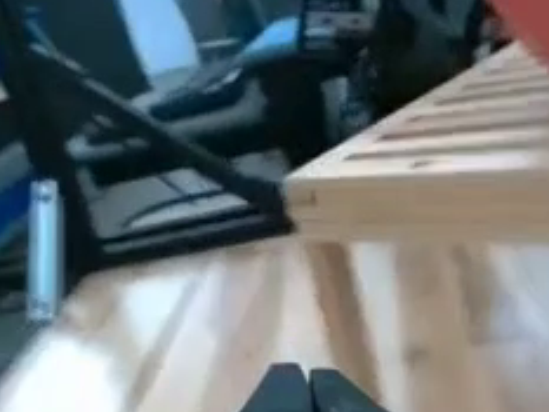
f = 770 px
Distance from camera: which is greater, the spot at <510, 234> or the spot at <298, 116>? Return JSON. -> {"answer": "spot at <298, 116>"}
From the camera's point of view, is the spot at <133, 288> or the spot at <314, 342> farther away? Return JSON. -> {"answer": "spot at <133, 288>"}
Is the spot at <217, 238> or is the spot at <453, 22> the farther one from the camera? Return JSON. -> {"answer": "spot at <217, 238>"}
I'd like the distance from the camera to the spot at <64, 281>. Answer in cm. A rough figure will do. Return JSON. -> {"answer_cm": 80}
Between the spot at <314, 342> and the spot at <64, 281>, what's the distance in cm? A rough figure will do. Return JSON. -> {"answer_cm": 35}
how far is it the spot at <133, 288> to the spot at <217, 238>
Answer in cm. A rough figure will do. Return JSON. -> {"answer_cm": 11}
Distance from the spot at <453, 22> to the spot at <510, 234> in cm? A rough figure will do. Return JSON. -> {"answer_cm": 33}
